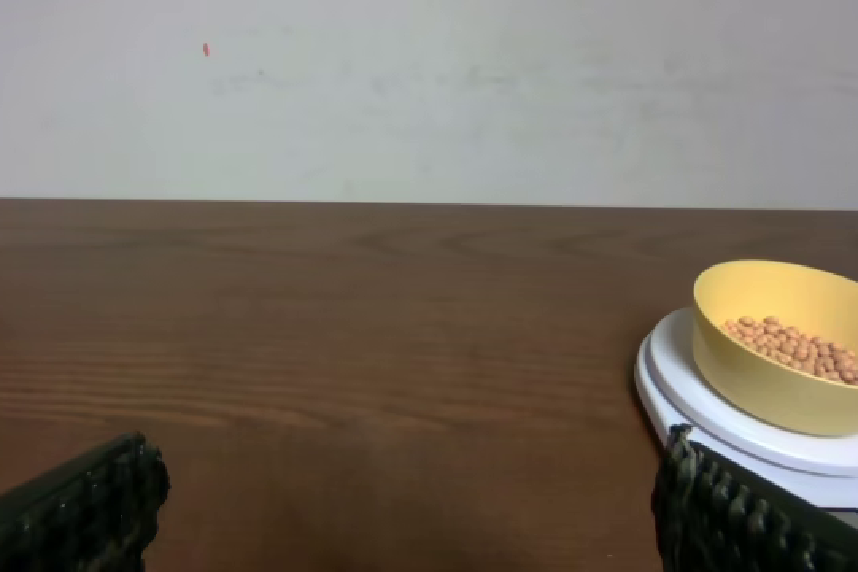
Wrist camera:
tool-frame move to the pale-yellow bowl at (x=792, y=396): right: 187 millimetres, down: 87 millimetres, forward: 132 millimetres
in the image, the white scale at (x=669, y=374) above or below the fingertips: above
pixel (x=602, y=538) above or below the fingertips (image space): below
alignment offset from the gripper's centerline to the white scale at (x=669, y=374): right: 148 millimetres, down: 104 millimetres
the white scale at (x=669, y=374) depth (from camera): 297 millimetres
